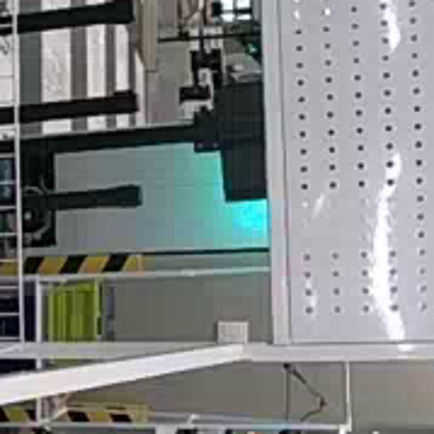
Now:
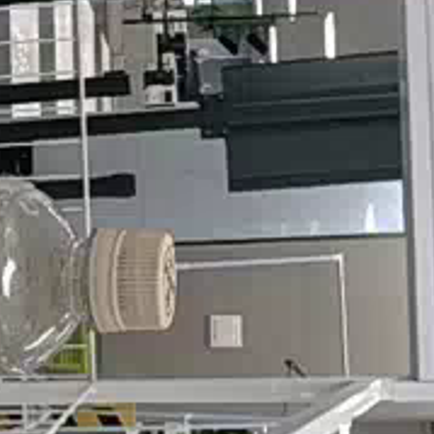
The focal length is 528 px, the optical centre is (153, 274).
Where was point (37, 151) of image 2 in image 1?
[58, 165]
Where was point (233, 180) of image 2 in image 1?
[229, 191]
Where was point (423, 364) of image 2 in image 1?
[276, 329]
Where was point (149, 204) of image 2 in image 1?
[154, 214]
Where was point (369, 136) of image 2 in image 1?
hidden
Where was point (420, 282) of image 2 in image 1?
[273, 263]
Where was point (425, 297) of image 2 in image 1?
[277, 274]
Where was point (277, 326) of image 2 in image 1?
hidden
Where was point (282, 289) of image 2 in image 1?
hidden
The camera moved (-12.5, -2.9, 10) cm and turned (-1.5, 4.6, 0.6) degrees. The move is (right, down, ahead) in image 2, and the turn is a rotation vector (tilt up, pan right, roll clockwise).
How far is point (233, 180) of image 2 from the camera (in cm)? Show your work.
Match in image 1: (229, 191)
Lens distortion: small
With the camera's turn undone = (229, 191) rotated by (1.5, -4.6, -0.6) degrees = (185, 177)
Parallax in x = 185 - 233 = -48 px
Pixels from centre = 185 - 153 = 32 px
Depth = (focal length · move right - pixels from centre · move ahead) / parallax = (528 · (-12.5) - 32 · 10) / (-48) = (-6600 - 320) / (-48) = -6920 / (-48) = 144.2 cm
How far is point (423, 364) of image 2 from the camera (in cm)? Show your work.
Match in image 1: (276, 329)
Lens distortion: small
With the camera's turn undone = (276, 329) rotated by (1.5, -4.6, -0.6) degrees = (232, 313)
Parallax in x = 232 - 423 = -191 px
Pixels from centre = 232 - 153 = 79 px
Depth = (focal length · move right - pixels from centre · move ahead) / parallax = (528 · (-12.5) - 79 · 10) / (-191) = (-6600 - 790) / (-191) = -7390 / (-191) = 38.7 cm
